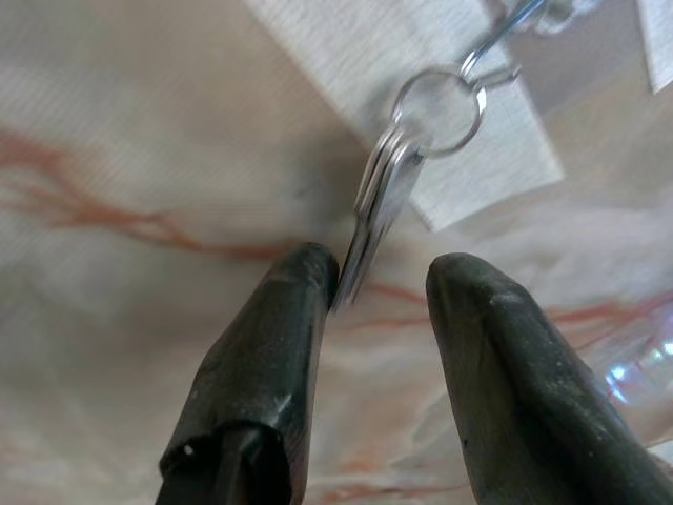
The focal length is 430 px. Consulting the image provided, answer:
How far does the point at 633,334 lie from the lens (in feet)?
0.518

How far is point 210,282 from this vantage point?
116 millimetres

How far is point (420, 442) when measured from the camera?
0.194m

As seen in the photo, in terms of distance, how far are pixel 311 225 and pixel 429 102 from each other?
39 mm

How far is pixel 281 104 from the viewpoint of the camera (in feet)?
0.287

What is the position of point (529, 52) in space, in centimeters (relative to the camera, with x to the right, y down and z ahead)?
(4.0, -4.0, 8.6)

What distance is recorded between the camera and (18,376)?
0.132 meters

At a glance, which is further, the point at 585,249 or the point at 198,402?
the point at 585,249

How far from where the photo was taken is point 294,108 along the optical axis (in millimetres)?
88

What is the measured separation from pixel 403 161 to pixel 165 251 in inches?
2.50

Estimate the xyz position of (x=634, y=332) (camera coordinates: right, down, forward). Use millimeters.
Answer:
(113, 32, 158)

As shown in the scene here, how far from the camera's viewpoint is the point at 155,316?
0.399 ft

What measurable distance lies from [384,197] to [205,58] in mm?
47

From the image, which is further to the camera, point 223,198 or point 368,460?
point 368,460

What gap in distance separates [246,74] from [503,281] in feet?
0.209

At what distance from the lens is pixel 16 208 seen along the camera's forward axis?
0.095 meters

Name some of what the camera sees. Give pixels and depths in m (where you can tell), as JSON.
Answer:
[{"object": "small wire hook", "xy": [485, 46]}, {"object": "split ring", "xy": [440, 106]}, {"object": "keys", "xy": [381, 211], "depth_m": 0.102}]

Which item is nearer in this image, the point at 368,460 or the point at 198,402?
the point at 198,402
